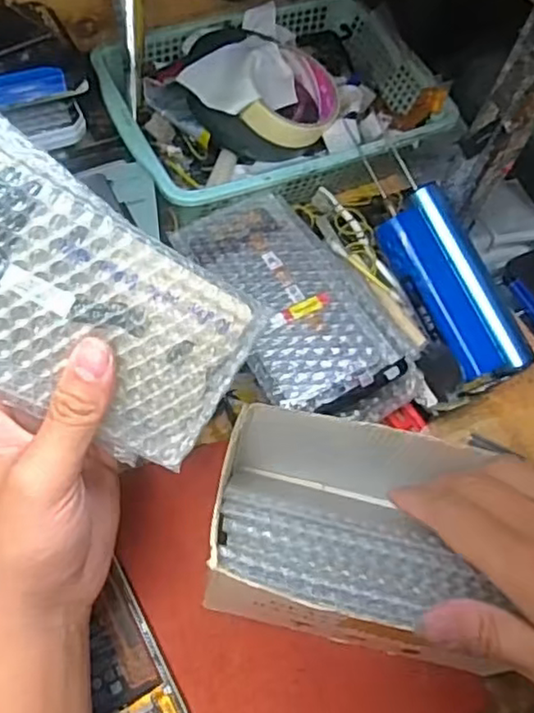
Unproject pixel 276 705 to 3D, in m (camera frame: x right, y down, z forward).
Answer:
(0.004, 0.193, 0.370)

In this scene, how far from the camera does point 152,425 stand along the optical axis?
28.9 cm

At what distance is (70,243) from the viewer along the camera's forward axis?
0.252 meters

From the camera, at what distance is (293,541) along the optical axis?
0.336 metres

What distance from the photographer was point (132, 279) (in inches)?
10.40

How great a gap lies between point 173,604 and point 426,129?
0.404 metres

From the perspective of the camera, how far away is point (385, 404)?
1.476 ft

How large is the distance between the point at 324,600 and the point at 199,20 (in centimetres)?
46.9

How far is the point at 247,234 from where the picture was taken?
1.558 feet

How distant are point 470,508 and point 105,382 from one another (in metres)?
0.183

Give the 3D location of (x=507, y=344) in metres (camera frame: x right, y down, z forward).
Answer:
(0.170, -0.010, 0.484)

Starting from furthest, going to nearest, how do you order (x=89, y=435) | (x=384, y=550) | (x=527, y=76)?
(x=527, y=76) → (x=384, y=550) → (x=89, y=435)

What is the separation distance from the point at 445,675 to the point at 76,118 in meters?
0.446

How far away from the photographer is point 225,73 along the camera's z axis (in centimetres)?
49.7

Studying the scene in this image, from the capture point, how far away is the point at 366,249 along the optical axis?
0.522 meters

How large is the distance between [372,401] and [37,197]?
0.273m

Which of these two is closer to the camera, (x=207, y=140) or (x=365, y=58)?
(x=207, y=140)

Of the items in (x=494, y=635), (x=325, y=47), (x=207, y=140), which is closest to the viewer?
(x=494, y=635)

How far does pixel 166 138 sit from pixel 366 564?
1.222 ft

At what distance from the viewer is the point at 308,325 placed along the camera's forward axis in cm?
43.8

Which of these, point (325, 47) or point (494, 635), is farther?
point (325, 47)

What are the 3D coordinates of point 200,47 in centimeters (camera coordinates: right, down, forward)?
(-5.5, -25.2, 51.6)

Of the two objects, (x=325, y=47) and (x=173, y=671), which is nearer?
(x=173, y=671)
